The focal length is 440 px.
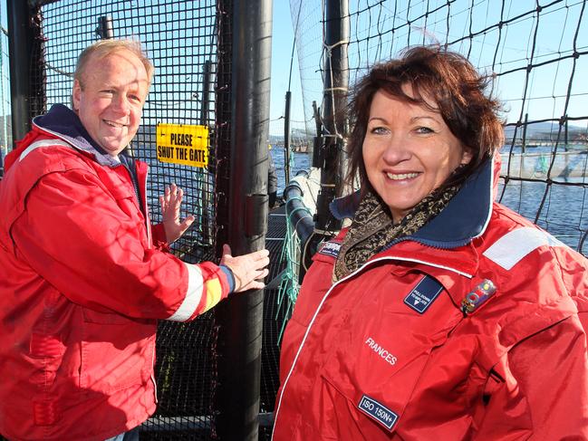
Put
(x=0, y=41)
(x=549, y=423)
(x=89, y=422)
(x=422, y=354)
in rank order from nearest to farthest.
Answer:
1. (x=549, y=423)
2. (x=422, y=354)
3. (x=89, y=422)
4. (x=0, y=41)

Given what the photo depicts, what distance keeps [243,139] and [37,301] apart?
1.06m

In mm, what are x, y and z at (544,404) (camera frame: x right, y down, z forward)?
(532, 390, 943)

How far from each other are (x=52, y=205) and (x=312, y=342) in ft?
3.30

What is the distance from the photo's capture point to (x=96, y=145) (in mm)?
1907

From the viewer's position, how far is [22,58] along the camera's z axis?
291 cm

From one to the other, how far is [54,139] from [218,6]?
91 centimetres

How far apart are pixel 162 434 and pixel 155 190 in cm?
150

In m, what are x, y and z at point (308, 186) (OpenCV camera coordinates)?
(0.19, -0.45, 5.97)

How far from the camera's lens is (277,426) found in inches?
59.8

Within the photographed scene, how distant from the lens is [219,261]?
7.13 feet

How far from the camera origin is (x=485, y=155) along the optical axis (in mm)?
1384

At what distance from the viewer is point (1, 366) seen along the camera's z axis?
173 cm

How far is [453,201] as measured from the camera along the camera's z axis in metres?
1.33

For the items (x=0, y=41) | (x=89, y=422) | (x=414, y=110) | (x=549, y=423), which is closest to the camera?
(x=549, y=423)

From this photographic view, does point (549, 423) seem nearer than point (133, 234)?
Yes

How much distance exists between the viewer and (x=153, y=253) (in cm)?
169

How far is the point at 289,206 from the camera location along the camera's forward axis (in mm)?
3678

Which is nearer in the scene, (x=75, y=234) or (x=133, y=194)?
(x=75, y=234)

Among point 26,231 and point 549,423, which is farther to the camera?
point 26,231

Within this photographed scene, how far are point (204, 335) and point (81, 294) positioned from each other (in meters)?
1.07

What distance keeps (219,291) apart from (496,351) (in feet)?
3.85

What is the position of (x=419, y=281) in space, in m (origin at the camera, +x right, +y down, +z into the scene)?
(0.34, 0.17, 1.22)
